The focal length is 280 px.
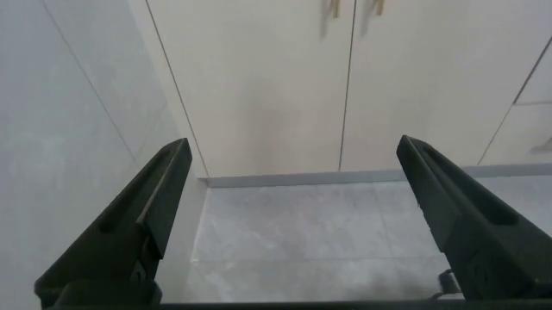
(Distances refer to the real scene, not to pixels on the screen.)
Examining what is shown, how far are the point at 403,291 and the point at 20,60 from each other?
86.2 cm

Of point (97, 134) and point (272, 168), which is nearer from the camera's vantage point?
point (97, 134)

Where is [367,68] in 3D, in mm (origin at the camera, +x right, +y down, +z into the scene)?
(208, -209, 633)

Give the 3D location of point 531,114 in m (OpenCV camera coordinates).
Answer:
(0.669, -0.119, 0.718)

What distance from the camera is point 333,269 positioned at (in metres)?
0.757

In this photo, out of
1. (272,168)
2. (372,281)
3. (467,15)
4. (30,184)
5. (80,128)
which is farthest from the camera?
(272,168)

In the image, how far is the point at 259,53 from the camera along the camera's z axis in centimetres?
60.9

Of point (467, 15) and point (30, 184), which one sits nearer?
point (30, 184)

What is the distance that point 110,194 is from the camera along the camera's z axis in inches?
18.97

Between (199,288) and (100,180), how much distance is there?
43.5cm

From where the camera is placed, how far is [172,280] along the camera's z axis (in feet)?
2.256

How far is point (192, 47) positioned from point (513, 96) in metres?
0.782

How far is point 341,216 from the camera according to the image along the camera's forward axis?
34.45 inches

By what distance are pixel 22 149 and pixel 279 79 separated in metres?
0.482

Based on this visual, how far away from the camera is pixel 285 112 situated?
712 mm

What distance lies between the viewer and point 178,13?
553mm

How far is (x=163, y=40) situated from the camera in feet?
1.937

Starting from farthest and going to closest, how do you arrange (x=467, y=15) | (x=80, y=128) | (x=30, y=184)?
(x=467, y=15), (x=80, y=128), (x=30, y=184)

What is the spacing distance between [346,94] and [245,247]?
516 millimetres

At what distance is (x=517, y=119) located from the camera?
72.8cm

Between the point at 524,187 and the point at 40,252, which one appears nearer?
the point at 40,252

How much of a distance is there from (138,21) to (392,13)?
51.6 centimetres

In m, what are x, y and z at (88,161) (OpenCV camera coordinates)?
(-0.298, 0.002, 0.435)
